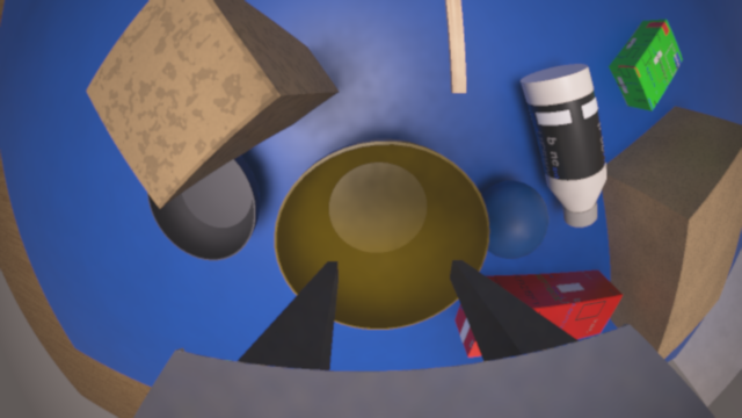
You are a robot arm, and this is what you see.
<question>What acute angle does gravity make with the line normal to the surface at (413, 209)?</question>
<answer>0 degrees</answer>
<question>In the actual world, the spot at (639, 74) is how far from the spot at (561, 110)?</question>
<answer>10.4 cm</answer>
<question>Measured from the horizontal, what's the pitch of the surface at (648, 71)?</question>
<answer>0 degrees</answer>
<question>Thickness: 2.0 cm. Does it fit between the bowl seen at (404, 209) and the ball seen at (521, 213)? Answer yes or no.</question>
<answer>No</answer>
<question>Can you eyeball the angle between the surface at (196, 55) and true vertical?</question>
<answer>90 degrees</answer>
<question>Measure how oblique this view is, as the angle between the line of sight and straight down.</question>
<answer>23 degrees</answer>
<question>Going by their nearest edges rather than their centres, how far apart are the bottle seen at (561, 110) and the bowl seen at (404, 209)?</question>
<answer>6.7 cm</answer>
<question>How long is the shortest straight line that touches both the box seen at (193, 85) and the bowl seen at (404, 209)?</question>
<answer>2.3 cm</answer>
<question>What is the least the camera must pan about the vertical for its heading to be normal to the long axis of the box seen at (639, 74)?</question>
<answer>48 degrees</answer>
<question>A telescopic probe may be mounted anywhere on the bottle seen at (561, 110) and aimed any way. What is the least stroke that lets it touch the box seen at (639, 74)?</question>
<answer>5.8 cm</answer>
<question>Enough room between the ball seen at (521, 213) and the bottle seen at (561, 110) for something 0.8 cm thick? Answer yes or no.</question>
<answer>Yes</answer>
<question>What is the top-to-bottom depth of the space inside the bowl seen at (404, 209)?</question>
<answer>5.8 cm</answer>
